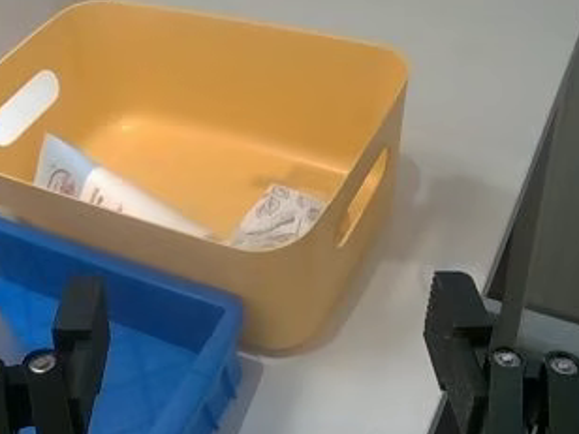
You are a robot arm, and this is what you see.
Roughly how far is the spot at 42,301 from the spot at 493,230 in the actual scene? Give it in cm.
32.7 cm

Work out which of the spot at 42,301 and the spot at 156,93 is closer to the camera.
the spot at 42,301

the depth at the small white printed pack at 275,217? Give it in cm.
54.4 cm

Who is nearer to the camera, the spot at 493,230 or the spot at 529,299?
the spot at 493,230

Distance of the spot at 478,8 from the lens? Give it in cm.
72.3 cm

